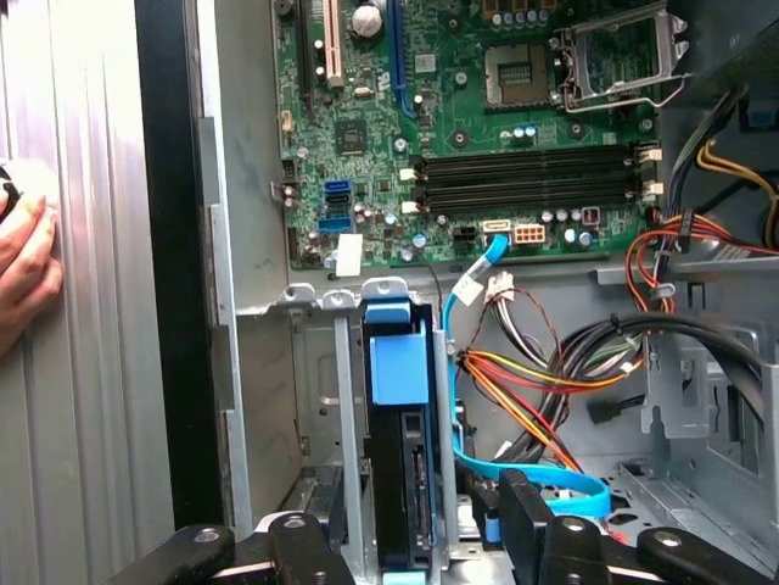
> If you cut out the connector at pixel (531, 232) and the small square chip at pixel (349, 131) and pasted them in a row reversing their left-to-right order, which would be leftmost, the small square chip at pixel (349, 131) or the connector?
The connector
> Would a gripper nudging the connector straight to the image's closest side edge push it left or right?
Right
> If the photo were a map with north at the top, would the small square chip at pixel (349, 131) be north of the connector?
Yes
